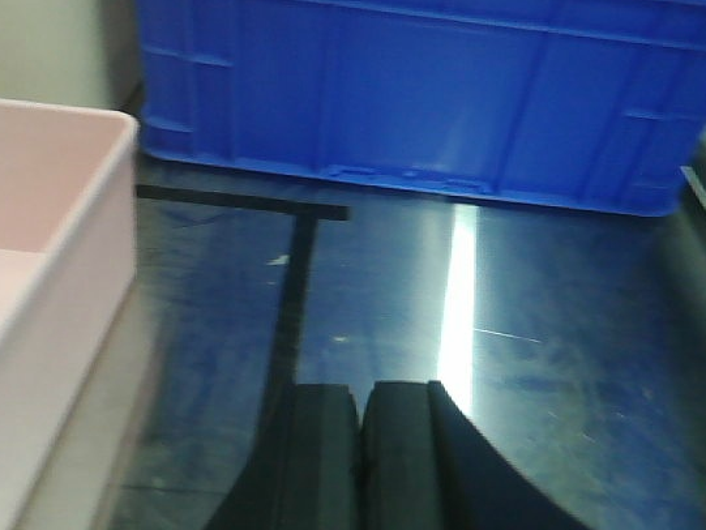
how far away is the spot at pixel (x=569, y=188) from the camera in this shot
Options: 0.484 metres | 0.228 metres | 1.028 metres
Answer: 0.484 metres
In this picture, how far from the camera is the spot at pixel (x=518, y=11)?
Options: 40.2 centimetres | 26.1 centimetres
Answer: 40.2 centimetres
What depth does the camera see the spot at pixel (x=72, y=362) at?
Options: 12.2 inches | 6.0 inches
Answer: 12.2 inches
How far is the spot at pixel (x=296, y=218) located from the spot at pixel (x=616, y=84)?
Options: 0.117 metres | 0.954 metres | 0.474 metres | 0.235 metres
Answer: 0.235 metres
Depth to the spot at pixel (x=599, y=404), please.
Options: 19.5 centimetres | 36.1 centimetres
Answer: 36.1 centimetres
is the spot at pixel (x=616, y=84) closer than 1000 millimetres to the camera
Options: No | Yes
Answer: Yes
